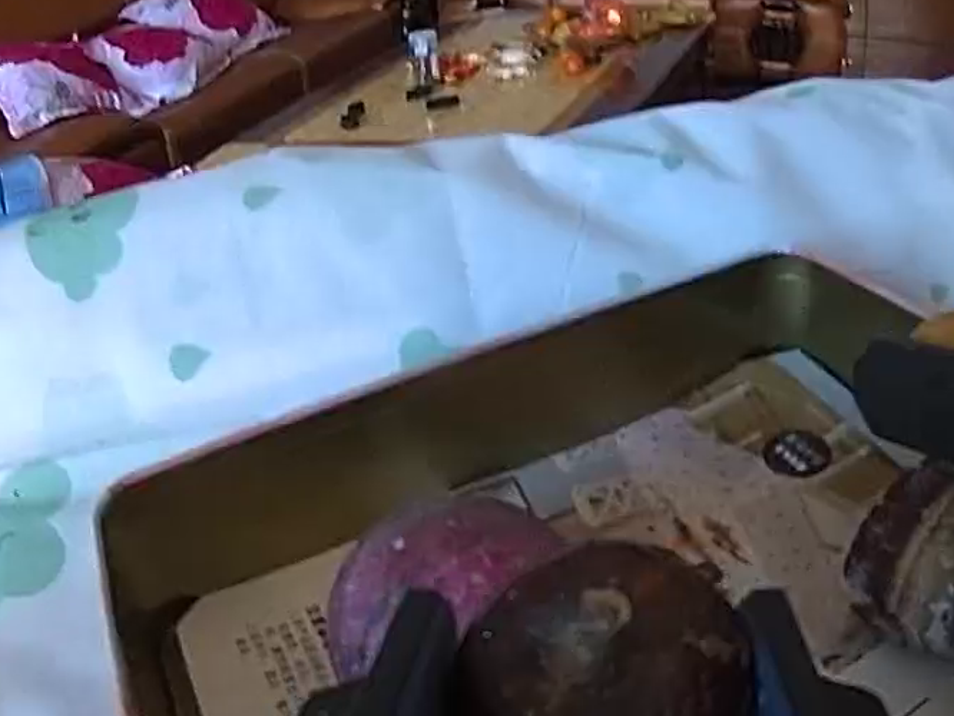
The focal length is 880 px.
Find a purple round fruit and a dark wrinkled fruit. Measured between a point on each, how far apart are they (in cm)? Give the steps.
Purple round fruit: pixel (461, 549), depth ≈ 15.0 cm
Dark wrinkled fruit: pixel (605, 683), depth ≈ 10.1 cm
Difference across the image ≈ 2.5 cm
Depth difference = 15.0 − 10.1 = 4.9 cm
Total distance = √(difference across the image² + depth difference²) = √(2.5² + 4.9²) = 5.5 cm
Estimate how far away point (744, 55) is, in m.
2.968
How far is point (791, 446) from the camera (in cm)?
24.2
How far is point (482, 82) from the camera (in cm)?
172.9
